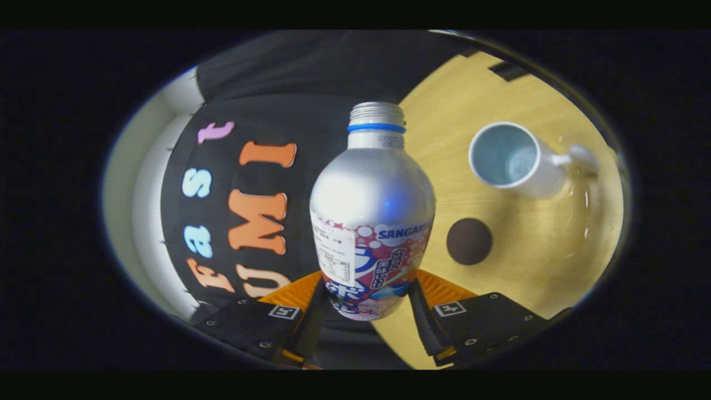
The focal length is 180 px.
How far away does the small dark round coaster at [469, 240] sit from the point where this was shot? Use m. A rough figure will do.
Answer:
0.22
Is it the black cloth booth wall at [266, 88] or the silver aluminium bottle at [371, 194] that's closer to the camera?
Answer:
silver aluminium bottle
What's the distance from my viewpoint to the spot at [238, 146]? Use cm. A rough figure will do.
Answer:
65
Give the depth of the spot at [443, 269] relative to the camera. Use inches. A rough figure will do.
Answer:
10
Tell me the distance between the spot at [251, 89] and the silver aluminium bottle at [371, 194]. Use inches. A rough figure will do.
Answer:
40
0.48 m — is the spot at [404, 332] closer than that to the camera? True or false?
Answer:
true
